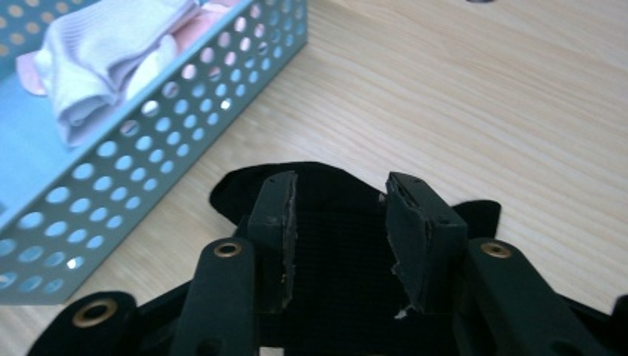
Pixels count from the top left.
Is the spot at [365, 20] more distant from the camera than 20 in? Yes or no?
No
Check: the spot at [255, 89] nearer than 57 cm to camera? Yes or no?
Yes
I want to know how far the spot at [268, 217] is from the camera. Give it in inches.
Depth: 3.0 in.
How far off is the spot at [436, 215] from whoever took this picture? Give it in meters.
0.076 m, roughly.
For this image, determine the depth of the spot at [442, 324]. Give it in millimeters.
I'd estimate 179 mm.
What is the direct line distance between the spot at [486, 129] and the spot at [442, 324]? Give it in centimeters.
Roughly 14.3 cm in a straight line.
